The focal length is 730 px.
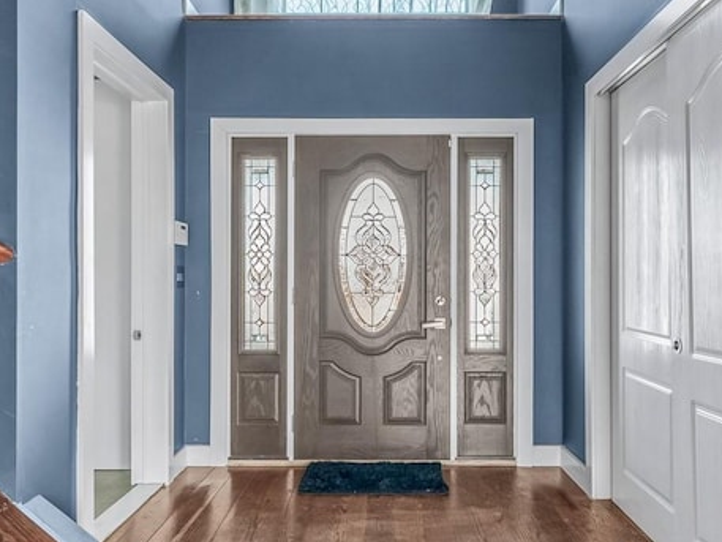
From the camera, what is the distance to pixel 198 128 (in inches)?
172

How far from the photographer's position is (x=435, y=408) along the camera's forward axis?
4363mm

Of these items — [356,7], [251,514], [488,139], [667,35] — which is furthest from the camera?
[356,7]

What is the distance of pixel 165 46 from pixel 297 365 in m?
1.94

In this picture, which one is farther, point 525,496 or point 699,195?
point 525,496

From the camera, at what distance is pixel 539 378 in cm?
432

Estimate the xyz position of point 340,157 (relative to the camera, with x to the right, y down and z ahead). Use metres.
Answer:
(-0.12, -0.67, 4.38)

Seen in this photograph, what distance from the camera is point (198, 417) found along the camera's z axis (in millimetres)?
4341

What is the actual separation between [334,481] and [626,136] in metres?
2.28

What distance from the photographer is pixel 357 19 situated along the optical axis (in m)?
4.37

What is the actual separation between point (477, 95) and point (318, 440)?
226 centimetres

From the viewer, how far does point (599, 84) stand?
3.54 metres

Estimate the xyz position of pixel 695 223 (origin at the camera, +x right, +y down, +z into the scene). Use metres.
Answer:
(1.15, -0.16, 2.52)

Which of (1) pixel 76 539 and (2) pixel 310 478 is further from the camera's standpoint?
(2) pixel 310 478

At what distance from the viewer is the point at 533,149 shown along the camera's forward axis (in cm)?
433

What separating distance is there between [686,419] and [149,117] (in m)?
3.00

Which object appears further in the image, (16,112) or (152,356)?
(152,356)

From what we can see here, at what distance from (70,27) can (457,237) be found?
241 cm

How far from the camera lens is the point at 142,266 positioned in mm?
3858

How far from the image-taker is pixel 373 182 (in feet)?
14.4

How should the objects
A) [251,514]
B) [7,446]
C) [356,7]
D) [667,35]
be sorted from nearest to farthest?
[7,446]
[667,35]
[251,514]
[356,7]

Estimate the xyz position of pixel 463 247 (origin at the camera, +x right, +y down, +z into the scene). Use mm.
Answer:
(612, -140, 4376)

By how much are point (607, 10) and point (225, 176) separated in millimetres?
2264
